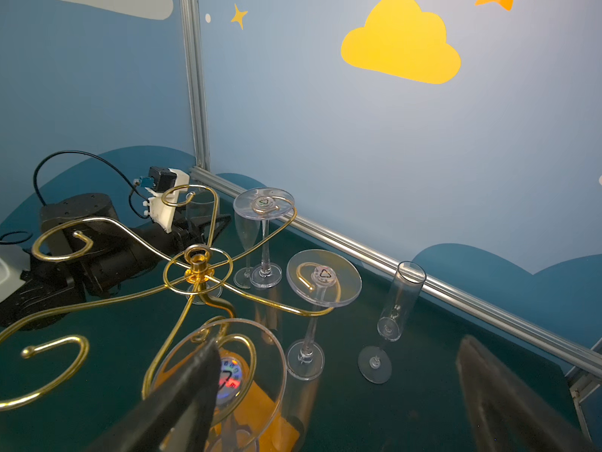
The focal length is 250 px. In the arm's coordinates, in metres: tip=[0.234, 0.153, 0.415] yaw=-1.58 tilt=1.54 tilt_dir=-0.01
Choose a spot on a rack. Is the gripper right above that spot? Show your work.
Rack: pixel (199, 260)
Going straight down, the gripper lands: below the image
Offset right in the image ≈ -0.110 m
Offset up in the image ≈ 0.124 m
Image right, in the arm's axes = (cos(yaw), sin(yaw)) = (cos(-1.58), sin(-1.58)) = (-0.009, -1.000)
Image up, in the arm's axes = (-sin(yaw), cos(yaw)) = (1.000, -0.009)
Move = offset right · image right + offset up · image up = -0.110 · (-0.009, -1.000) + 0.124 · (1.000, -0.009) = (0.125, 0.109) m
Goal = tip + move = (0.234, 0.153) + (0.125, 0.109) = (0.359, 0.262) m
Distance to move = √(0.125² + 0.109²) = 0.166 m
Lined up (within 0.02 m)? 0.166 ≥ 0.02, so no
